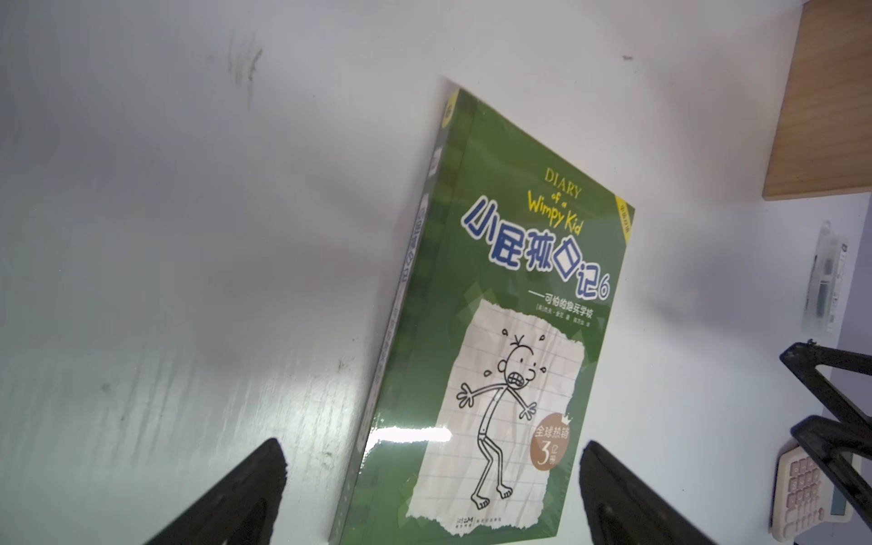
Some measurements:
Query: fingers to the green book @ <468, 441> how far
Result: Around 7.9 cm, I'd say.
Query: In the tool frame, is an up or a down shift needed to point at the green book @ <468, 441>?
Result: It's down in the gripper's frame.
